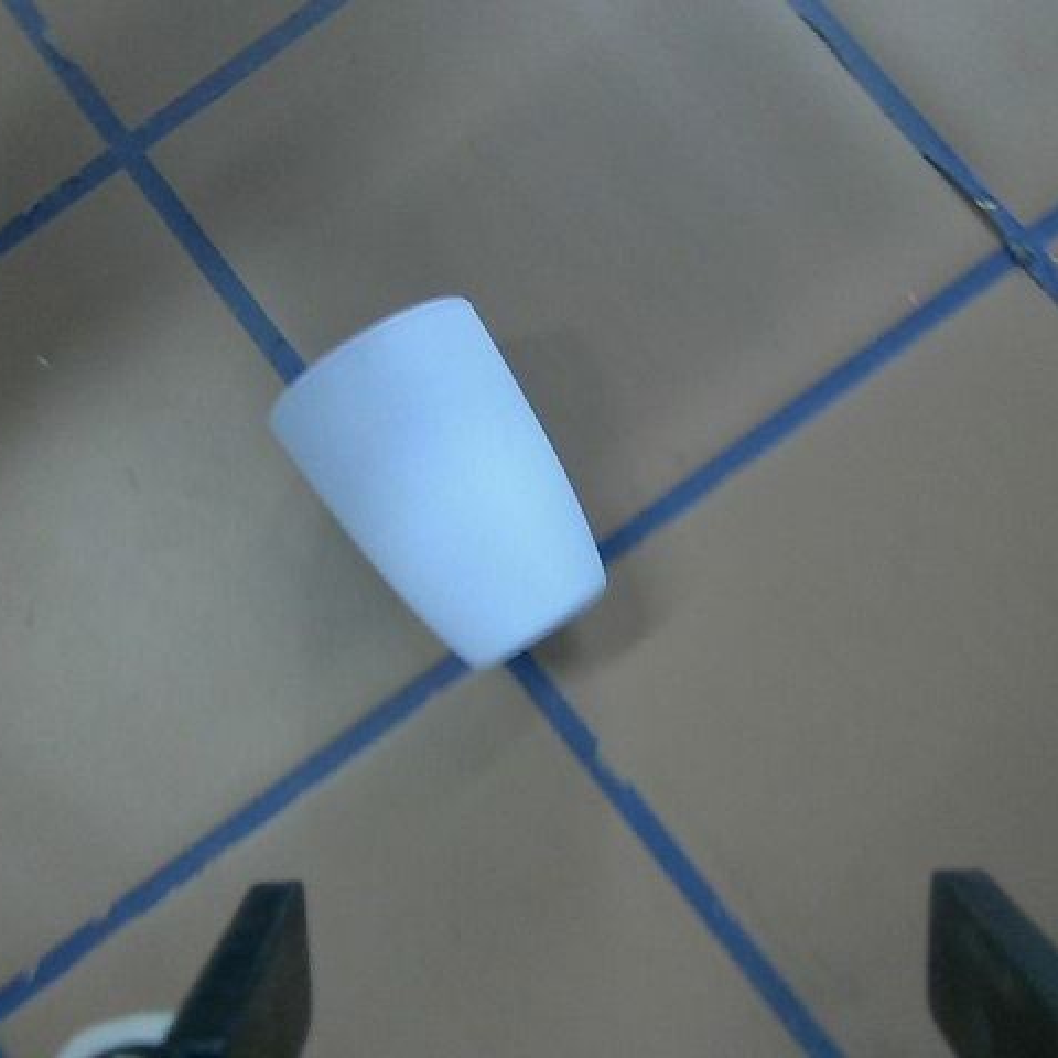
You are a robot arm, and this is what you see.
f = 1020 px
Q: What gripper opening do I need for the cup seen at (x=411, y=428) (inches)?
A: 3 in.
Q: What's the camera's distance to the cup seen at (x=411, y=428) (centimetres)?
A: 30 cm.
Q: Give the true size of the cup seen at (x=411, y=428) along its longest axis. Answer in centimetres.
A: 11 cm.
